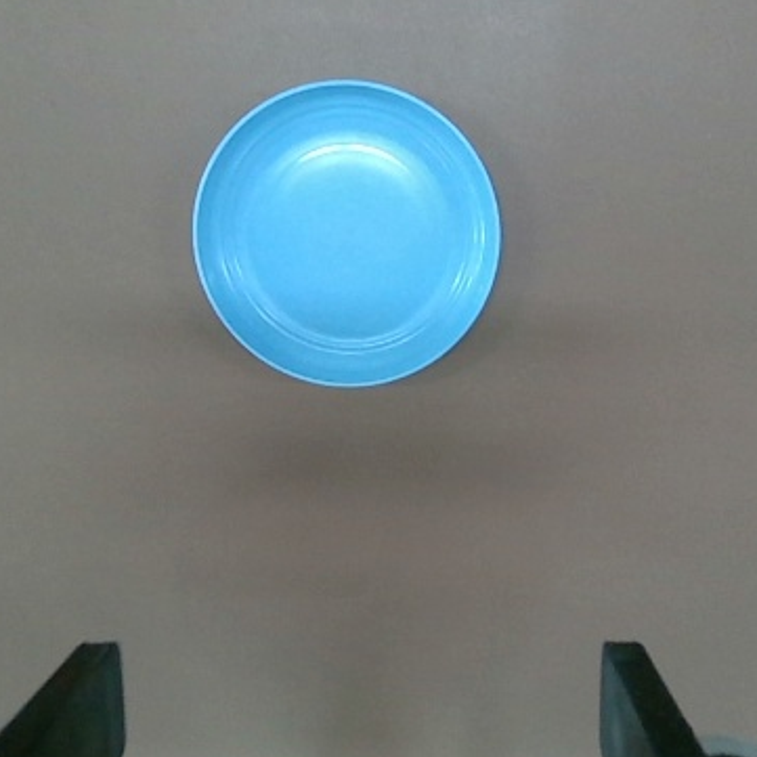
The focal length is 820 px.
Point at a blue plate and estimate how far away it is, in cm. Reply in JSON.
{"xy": [347, 206], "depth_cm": 53.7}
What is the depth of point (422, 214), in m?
0.539
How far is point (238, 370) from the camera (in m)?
0.570
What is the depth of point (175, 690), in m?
0.634
